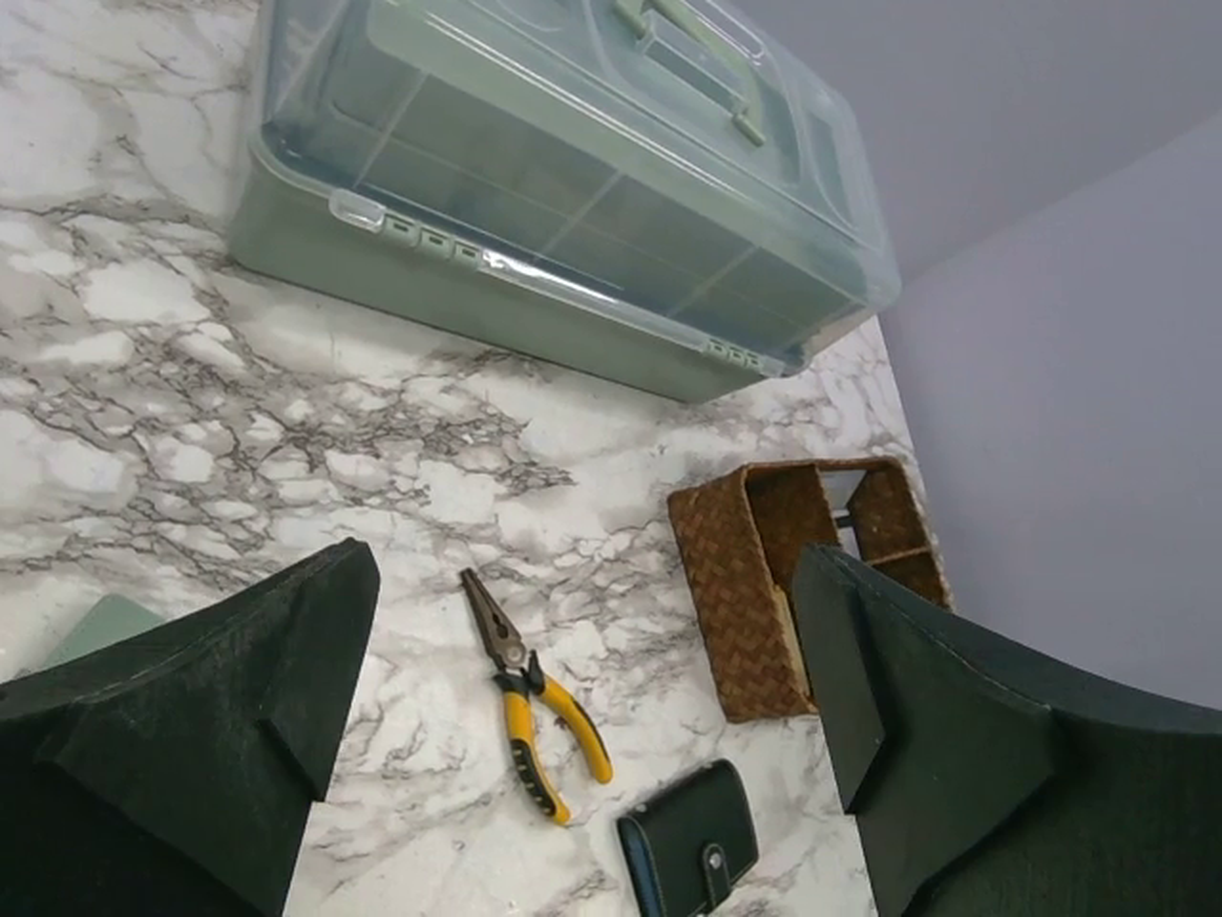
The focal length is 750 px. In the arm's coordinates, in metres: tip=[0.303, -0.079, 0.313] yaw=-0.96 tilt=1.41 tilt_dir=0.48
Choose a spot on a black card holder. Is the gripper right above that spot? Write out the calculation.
Black card holder: at (690, 839)
Spot straight below the gripper: (199, 732)
Gap right in the picture ≈ 0.305 m
Gap up in the picture ≈ -0.040 m
Picture right, in the arm's axes = (cos(yaw), sin(yaw)) = (cos(-0.96), sin(-0.96)) = (0.574, -0.819)
Picture up, in the arm's axes = (-sin(yaw), cos(yaw)) = (0.819, 0.574)
Move = gap right · picture right + gap up · picture up = 0.305 · (0.574, -0.819) + (-0.040) · (0.819, 0.574) = (0.142, -0.273) m
Target = tip + move = (0.303, -0.079) + (0.142, -0.273) = (0.445, -0.352) m
Distance to move = √(0.142² + (-0.273)²) = 0.308 m
Lined up (within 0.02 m)? 0.308 ≥ 0.02, so no
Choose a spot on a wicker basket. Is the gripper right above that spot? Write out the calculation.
Wicker basket: at (745, 524)
Spot straight below the gripper: (199, 732)
Gap right in the picture ≈ 0.313 m
Gap up in the picture ≈ 0.169 m
Picture right, in the arm's axes = (cos(yaw), sin(yaw)) = (cos(-0.96), sin(-0.96)) = (0.574, -0.819)
Picture up, in the arm's axes = (-sin(yaw), cos(yaw)) = (0.819, 0.574)
Move = gap right · picture right + gap up · picture up = 0.313 · (0.574, -0.819) + 0.169 · (0.819, 0.574) = (0.318, -0.159) m
Target = tip + move = (0.303, -0.079) + (0.318, -0.159) = (0.621, -0.238) m
Distance to move = √(0.318² + (-0.159)²) = 0.356 m
Lined up (within 0.02 m)? 0.356 ≥ 0.02, so no
